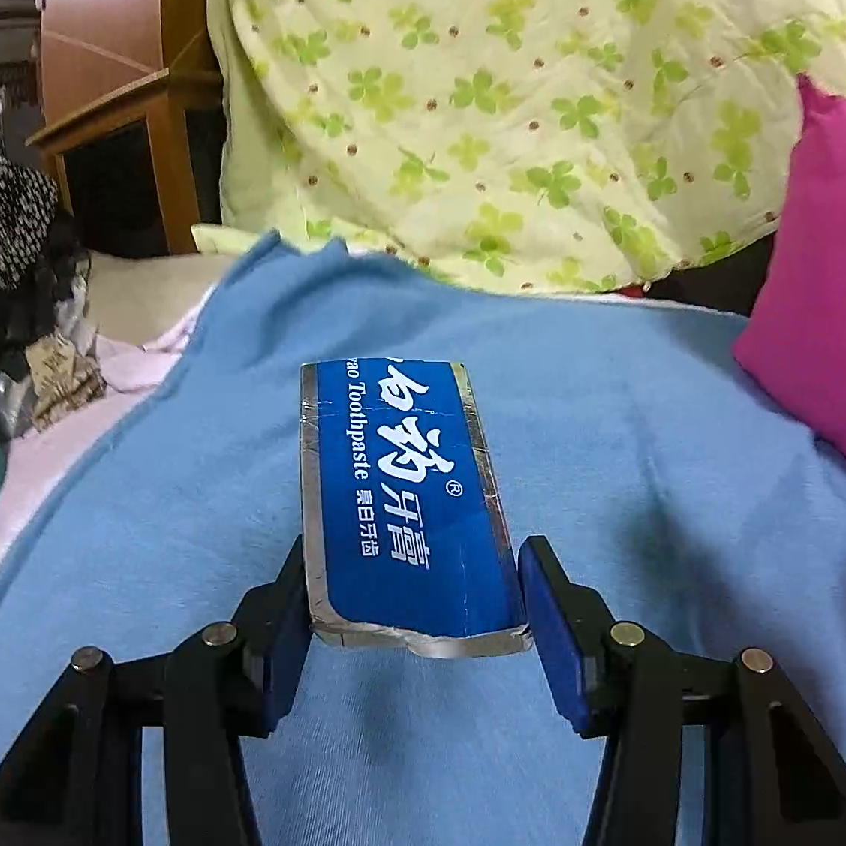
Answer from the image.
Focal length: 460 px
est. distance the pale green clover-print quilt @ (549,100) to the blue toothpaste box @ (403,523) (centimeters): 90
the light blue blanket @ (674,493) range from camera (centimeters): 30
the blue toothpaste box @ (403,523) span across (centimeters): 5
